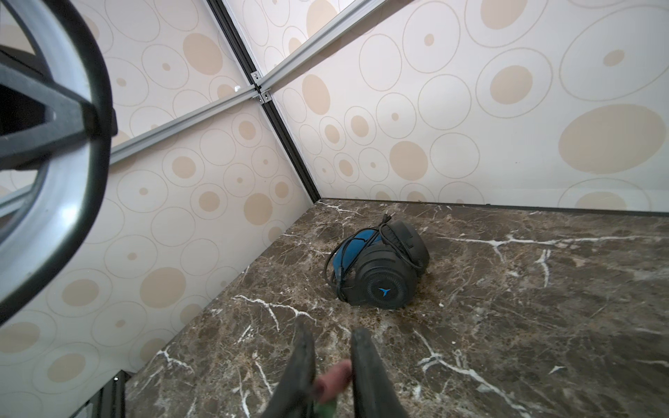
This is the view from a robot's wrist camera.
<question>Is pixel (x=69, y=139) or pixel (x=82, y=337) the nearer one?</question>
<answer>Pixel (x=69, y=139).</answer>
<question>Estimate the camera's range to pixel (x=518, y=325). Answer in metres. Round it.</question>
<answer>Roughly 0.30m.</answer>
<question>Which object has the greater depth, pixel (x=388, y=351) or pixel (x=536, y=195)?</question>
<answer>Pixel (x=536, y=195).</answer>
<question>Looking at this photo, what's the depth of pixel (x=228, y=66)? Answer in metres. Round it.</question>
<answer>Roughly 0.74m.</answer>
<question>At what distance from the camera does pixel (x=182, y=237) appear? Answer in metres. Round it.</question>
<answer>Roughly 0.67m.</answer>
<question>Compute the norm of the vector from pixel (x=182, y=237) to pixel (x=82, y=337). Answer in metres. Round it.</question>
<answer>Roughly 0.28m.</answer>
